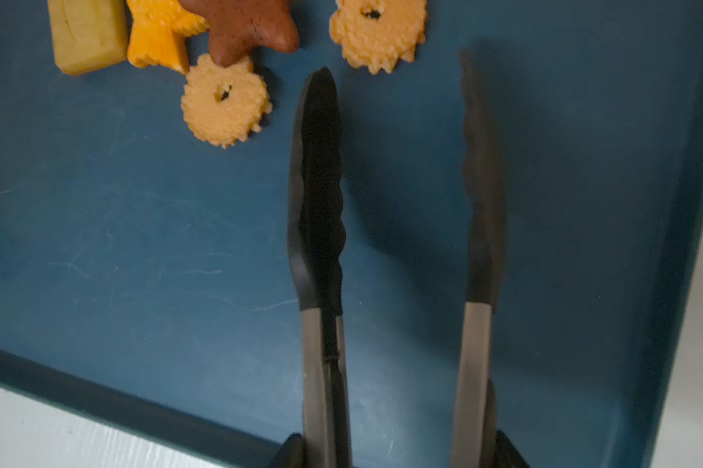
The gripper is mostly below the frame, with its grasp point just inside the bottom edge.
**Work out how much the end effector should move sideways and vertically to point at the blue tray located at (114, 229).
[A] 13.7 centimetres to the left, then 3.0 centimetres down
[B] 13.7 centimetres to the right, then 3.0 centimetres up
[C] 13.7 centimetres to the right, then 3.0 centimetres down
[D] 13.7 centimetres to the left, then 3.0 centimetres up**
D

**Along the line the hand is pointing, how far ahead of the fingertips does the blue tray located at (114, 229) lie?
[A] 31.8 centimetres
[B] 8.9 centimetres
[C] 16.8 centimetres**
B

